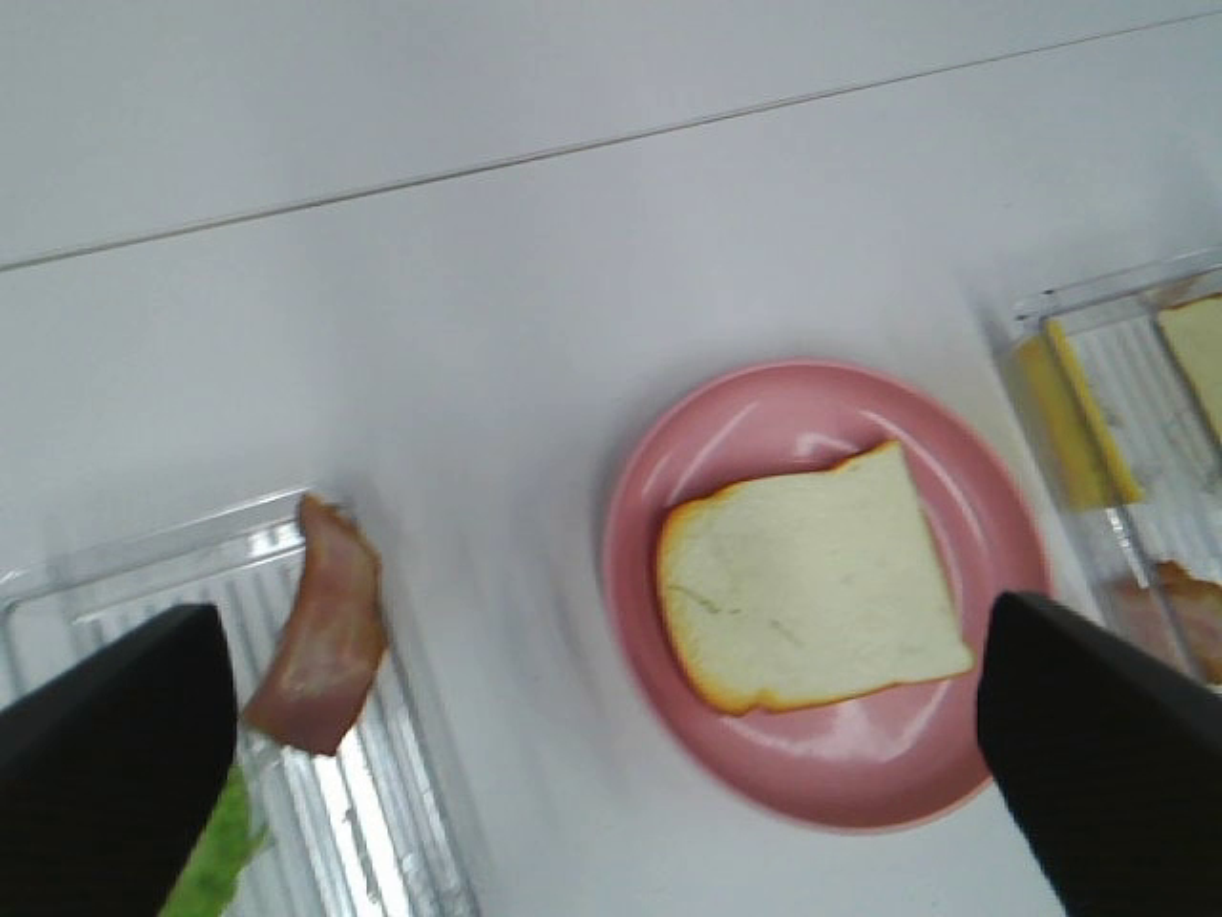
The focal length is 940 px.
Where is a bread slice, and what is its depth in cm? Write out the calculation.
Pixel: (804, 593)
Edges: (668, 628), (935, 554)
Span in the image = sqrt((935 - 668)^2 + (628 - 554)^2) = 277 px
Real span: about 13.0 cm
Depth = focal length * real span / span in the image = 940 * 13.0 / 277 = 44.1 cm
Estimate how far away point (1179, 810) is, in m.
0.085
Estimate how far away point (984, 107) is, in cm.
53.0
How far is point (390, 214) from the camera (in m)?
0.461
